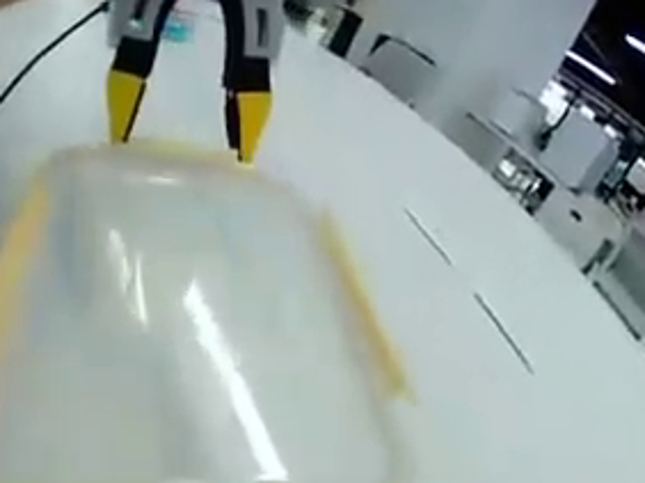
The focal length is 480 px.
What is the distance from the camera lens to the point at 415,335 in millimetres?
435

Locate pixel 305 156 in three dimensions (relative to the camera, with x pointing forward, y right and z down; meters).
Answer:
(0.670, -0.021, -0.118)

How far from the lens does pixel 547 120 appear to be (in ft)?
9.13

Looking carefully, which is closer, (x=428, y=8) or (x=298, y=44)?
(x=298, y=44)

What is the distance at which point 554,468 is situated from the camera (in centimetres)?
38.6

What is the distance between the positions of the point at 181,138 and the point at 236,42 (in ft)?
1.00

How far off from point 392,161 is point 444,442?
60.3 centimetres

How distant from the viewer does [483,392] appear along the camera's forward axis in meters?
0.42

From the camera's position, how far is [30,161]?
37.9cm

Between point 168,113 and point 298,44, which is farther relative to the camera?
point 298,44

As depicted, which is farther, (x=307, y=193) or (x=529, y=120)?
(x=529, y=120)

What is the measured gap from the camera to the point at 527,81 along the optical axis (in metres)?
3.28

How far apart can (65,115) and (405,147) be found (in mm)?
708

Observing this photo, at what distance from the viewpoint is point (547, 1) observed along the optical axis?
2.91m

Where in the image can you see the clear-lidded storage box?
(179, 353)

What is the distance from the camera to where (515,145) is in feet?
8.91

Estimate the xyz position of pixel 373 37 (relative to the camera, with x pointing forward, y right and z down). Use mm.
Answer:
(3553, 463, -1601)

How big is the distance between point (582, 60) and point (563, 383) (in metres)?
5.40
